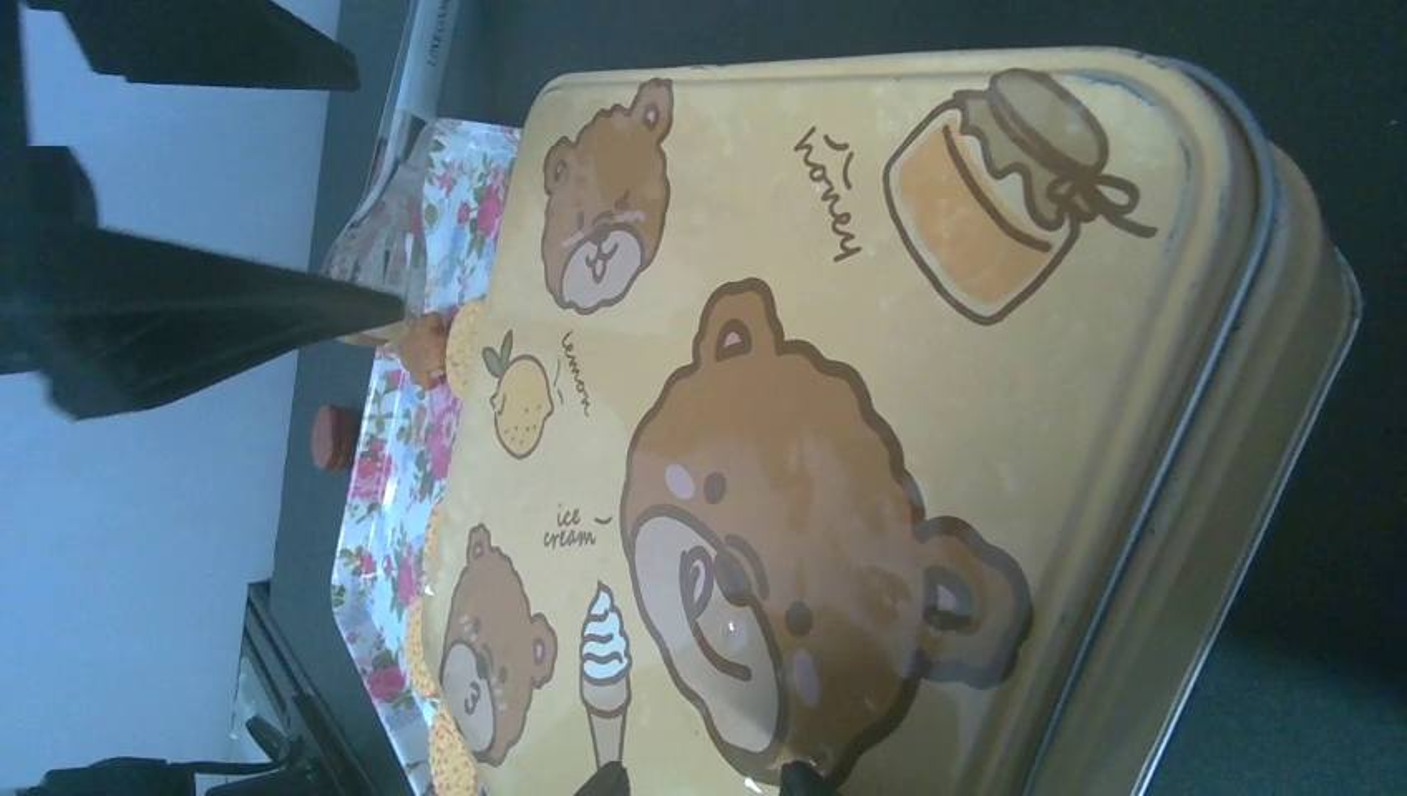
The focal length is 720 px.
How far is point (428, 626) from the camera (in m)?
0.227
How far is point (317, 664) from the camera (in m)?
0.497
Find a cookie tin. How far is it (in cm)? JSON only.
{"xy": [921, 315], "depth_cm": 10.1}
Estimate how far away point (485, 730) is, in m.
0.189
